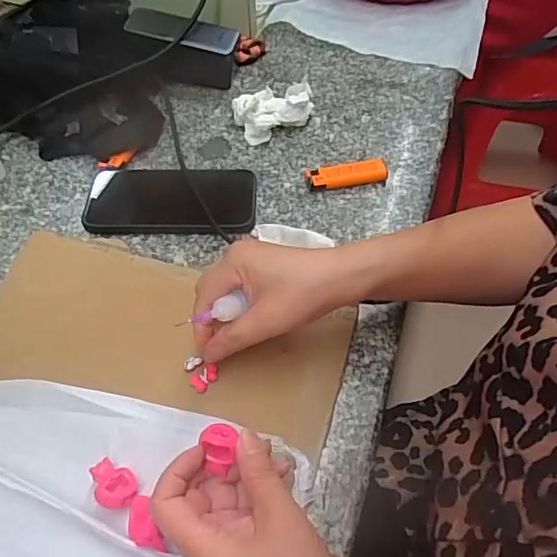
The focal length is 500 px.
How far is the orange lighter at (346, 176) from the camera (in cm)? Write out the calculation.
Endpoints: (305, 180), (388, 170)
Real size ≈ 8.4 cm
Size in the image = √((388 - 305)² + (180 - 170)²) = 84 px
Depth = focal length × real size / size in the image = 500 × 8.4 / 84 = 50.0 cm
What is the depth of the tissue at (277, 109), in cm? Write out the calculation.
Endpoints: (234, 124), (313, 102)
Real size ≈ 9.2 cm
Size in the image = √((313 - 234)² + (124 - 102)²) = 82 px
Depth = focal length × real size / size in the image = 500 × 9.2 / 82 = 56.1 cm
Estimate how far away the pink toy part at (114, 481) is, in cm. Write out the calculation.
Endpoints: (108, 457), (108, 509)
Real size ≈ 3.3 cm
Size in the image = 509 - 457 = 52 px
Depth = focal length × real size / size in the image = 500 × 3.3 / 52 = 31.7 cm
